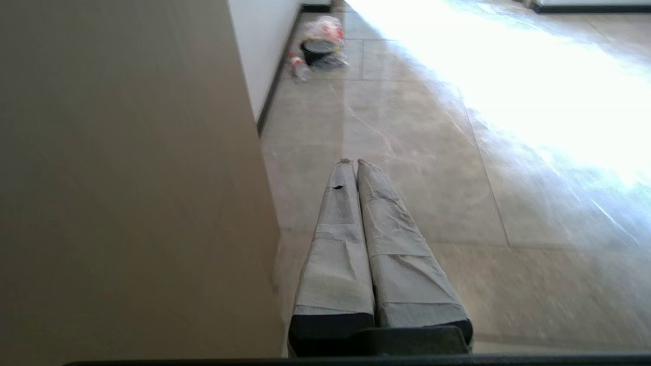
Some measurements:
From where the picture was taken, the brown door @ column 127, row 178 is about 21.1 centimetres away.
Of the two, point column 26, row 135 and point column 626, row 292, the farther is point column 626, row 292.
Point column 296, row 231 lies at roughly 91.7 centimetres from the camera.
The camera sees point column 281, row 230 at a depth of 91.9 centimetres.
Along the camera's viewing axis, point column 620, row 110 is 125.3 centimetres out.
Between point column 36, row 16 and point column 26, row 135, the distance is 5.4 centimetres.
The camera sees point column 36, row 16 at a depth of 14.8 centimetres.
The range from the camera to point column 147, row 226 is 23.4 centimetres.
